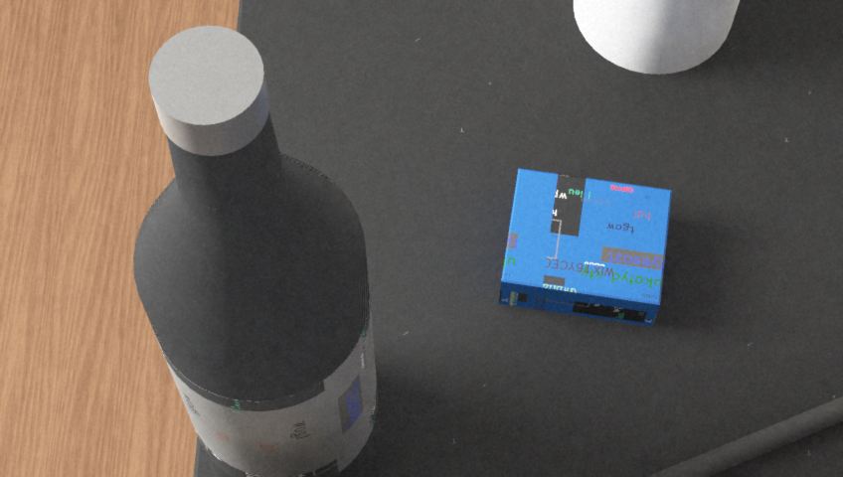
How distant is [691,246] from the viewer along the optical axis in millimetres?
722

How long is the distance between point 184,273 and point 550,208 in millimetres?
255

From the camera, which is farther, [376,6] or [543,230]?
[376,6]

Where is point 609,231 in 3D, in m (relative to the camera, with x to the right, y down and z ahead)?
(0.083, -0.003, 0.695)

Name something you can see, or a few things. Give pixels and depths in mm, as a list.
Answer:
- bottle (254, 276): 476 mm

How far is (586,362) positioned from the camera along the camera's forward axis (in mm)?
698

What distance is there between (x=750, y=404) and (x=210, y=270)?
1.001 ft

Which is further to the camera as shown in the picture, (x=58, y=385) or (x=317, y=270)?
(x=58, y=385)

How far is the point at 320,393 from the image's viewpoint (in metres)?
0.545

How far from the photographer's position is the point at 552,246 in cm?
69.2

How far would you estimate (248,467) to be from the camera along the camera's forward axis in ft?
1.996

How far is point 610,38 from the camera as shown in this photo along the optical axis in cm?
74.6

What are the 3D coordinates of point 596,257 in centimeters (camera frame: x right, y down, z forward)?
(7.7, 0.8, 69.0)

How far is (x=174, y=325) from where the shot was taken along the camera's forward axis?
0.498 metres

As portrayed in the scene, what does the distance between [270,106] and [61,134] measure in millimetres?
1126

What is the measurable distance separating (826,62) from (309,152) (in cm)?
25.3

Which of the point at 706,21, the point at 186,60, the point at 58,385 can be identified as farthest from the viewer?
the point at 58,385

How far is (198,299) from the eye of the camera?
0.485 metres
